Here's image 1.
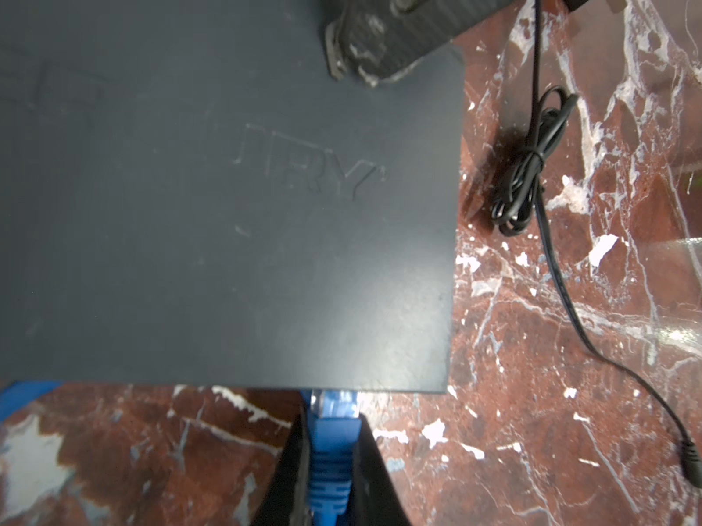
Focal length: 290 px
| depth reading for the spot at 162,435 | 8.1 cm |
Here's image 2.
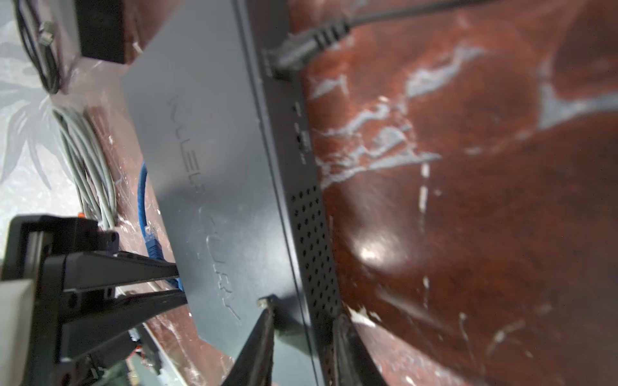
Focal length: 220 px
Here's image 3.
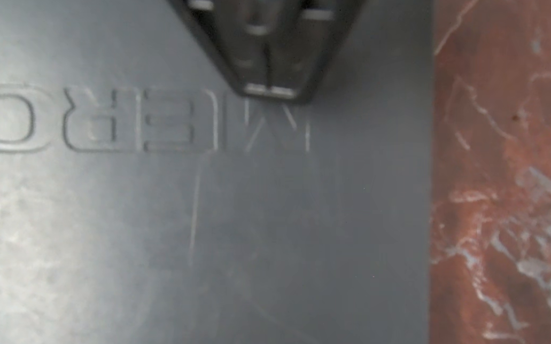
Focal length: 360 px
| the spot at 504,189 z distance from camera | 9.8 cm |
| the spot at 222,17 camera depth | 5.8 cm |
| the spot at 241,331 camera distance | 7.0 cm |
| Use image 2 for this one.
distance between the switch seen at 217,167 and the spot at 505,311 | 10.9 cm |
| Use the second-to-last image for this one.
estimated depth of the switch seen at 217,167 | 9.1 cm |
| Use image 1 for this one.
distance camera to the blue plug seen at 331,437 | 7.7 cm |
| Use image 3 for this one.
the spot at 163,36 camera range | 7.9 cm |
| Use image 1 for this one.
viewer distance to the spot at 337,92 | 8.1 cm |
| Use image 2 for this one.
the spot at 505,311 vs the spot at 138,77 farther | the spot at 138,77 |
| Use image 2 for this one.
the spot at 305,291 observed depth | 8.2 cm |
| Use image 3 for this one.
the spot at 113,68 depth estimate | 7.8 cm |
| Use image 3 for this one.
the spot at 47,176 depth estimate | 7.5 cm |
